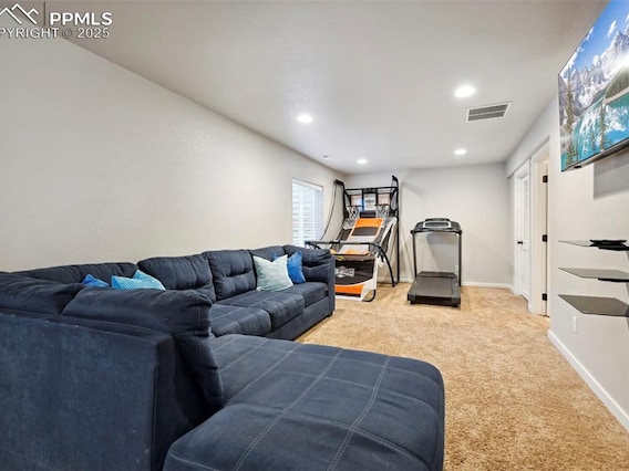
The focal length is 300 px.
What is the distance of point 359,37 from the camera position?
1.97m

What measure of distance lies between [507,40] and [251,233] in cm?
321

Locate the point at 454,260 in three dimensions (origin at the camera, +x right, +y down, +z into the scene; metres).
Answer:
(2.90, 0.51, 5.97)

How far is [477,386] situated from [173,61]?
3337 millimetres

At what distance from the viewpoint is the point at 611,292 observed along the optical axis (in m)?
1.75

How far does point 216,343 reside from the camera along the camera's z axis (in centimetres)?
165

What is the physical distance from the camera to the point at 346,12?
1754mm

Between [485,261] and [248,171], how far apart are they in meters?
4.83

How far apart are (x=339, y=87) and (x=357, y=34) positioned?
2.45 ft

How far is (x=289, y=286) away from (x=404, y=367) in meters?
2.14

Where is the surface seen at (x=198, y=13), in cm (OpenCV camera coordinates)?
(-69, -134, 182)

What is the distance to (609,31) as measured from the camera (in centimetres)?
150

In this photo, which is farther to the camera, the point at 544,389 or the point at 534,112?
the point at 534,112

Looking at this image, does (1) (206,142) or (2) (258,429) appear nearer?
(2) (258,429)

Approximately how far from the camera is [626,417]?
1599mm

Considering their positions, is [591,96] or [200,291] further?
[200,291]

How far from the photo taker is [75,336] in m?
0.98

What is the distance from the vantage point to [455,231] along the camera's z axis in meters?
5.40

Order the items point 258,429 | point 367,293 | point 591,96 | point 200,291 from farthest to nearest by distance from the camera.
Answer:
1. point 367,293
2. point 200,291
3. point 591,96
4. point 258,429

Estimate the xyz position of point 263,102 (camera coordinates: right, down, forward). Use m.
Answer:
(-0.52, -1.36, 3.04)

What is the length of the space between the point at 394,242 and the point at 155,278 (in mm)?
5026

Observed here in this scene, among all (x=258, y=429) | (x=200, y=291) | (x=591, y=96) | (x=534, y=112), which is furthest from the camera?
(x=534, y=112)

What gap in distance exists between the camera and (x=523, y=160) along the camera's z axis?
4.08m
